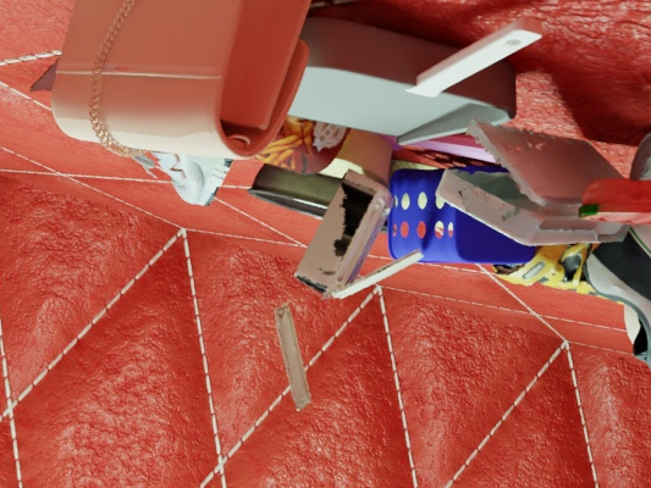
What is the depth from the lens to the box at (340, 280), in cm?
88.8
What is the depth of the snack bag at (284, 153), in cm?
82.0
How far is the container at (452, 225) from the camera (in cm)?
97.2
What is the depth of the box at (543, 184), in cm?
70.1
